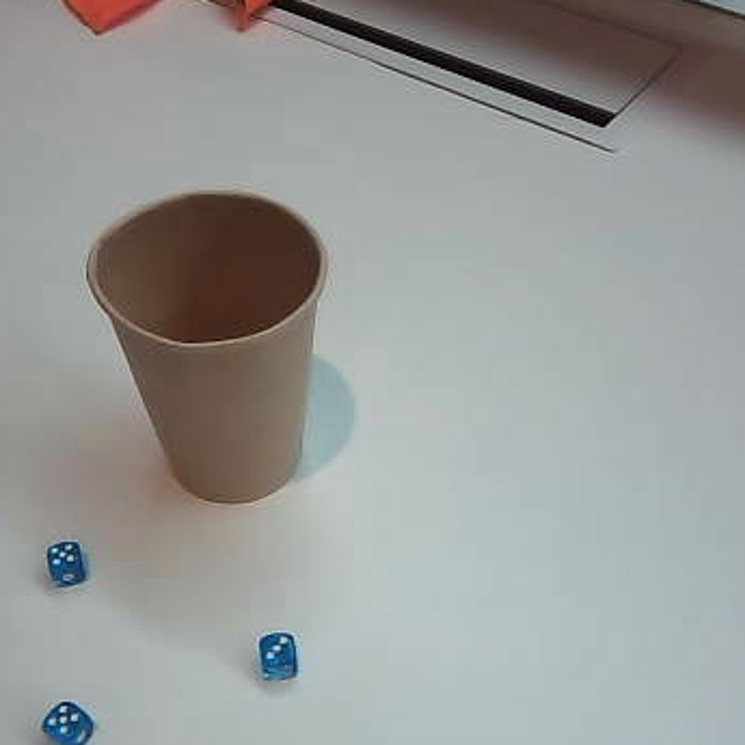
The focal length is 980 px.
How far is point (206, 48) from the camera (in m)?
0.563
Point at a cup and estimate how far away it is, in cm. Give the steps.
Pixel: (206, 281)
Edges: (176, 198), (295, 466)
Apparent size = √((295 - 176)² + (466 - 198)²) = 293 px
Real size ≈ 10.4 cm
Depth = focal length · real size / apparent size = 980 · 10.4 / 293 = 34.8 cm
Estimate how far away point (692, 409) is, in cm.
38.6
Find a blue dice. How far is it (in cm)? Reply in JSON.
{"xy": [65, 724], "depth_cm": 30.7}
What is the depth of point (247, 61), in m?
0.553
